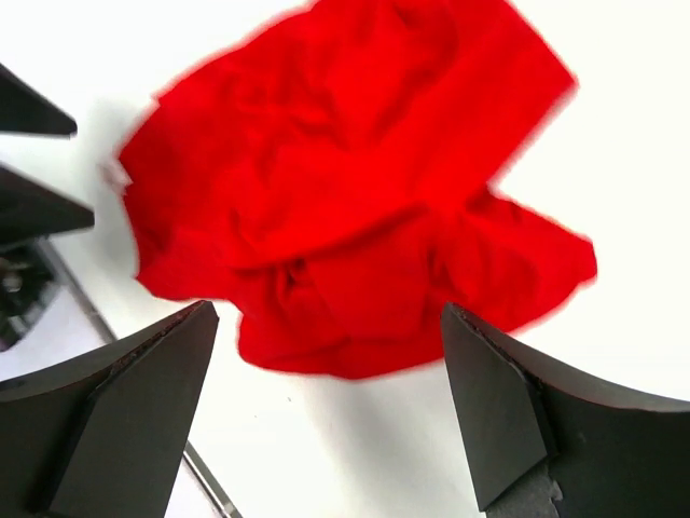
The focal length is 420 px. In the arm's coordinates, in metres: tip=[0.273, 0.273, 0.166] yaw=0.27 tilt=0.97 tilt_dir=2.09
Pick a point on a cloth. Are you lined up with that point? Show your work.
Cloth: at (309, 173)
Spot straight below the gripper: (399, 299)
Error right in the picture ≈ -0.043 m
Error up in the picture ≈ 0.072 m
Picture right, in the arm's axes = (cos(yaw), sin(yaw)) = (cos(0.27), sin(0.27)) = (0.964, 0.267)
Picture up, in the arm's axes = (-sin(yaw), cos(yaw)) = (-0.267, 0.964)
Move = error right × picture right + error up × picture up = -0.043 × (0.964, 0.267) + 0.072 × (-0.267, 0.964) = (-0.061, 0.058) m
New position = tip + move = (0.273, 0.273) + (-0.061, 0.058) = (0.212, 0.331) m
Length of the move = √((-0.061)² + 0.058²) = 0.084 m
Lined up (within 0.02 m)? 0.084 ≥ 0.02, so no
